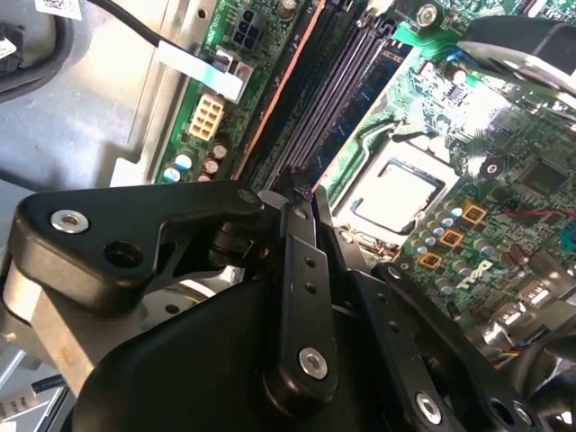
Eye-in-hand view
Q: Report the depth value at the point at (365, 29). (in centimeters)
A: 14.3 cm
Q: Which is closer to the camera if you compare the point at (481, 131) and the point at (47, 194)?
A: the point at (47, 194)
Q: Give me the range from the camera to the point at (544, 126). (in centimeters)
A: 17.5 cm
